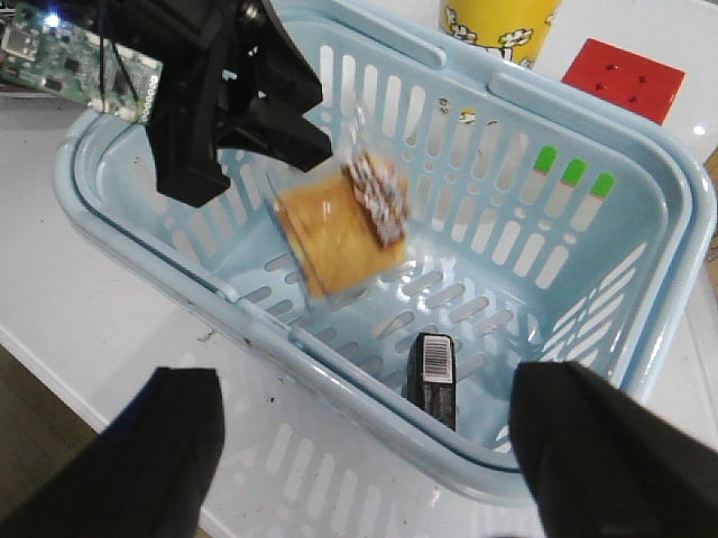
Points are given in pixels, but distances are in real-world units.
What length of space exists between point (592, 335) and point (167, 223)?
279mm

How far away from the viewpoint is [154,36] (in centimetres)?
23.3

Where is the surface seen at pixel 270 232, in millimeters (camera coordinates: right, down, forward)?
(-74, -20, 483)

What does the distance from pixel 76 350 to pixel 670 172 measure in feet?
1.400

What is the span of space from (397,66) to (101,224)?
21.0 cm

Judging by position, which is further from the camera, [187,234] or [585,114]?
[187,234]

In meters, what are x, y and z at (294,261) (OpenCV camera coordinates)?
(-0.052, 0.005, 0.470)

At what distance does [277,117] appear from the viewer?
276 millimetres

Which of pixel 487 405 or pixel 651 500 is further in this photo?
pixel 487 405

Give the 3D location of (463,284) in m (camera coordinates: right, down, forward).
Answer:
(0.091, 0.024, 0.462)

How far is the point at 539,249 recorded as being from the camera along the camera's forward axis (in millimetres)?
422

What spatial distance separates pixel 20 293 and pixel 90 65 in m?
0.302

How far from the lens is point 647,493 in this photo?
0.075 meters

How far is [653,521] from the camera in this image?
7.1cm

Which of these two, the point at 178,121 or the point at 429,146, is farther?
the point at 429,146

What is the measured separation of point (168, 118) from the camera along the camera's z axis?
241 mm

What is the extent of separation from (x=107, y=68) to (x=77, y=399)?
0.913ft

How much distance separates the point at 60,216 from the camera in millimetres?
500

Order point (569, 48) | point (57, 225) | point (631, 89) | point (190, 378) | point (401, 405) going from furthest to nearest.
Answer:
point (569, 48) > point (57, 225) > point (631, 89) > point (401, 405) > point (190, 378)

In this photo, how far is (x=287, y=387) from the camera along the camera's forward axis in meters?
0.420

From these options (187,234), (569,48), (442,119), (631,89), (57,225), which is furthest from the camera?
(569,48)

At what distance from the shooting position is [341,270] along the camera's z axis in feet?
1.319

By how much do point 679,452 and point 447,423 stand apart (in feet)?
0.929
